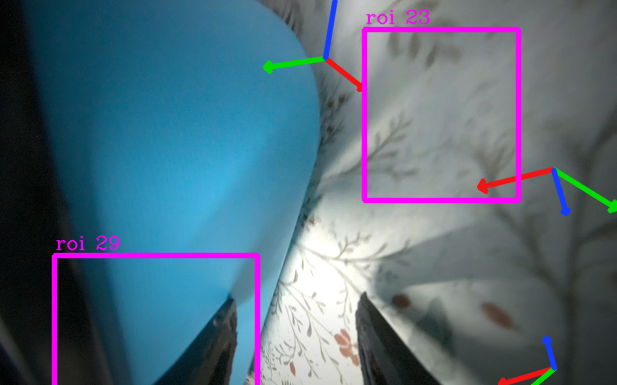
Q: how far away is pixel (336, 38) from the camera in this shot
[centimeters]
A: 9.1 cm
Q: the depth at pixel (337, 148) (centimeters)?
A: 10.1 cm
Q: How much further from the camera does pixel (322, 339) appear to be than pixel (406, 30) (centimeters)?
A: 6.4 cm
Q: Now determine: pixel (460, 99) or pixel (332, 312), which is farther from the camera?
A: pixel (332, 312)
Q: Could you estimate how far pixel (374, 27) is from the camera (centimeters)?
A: 7.9 cm
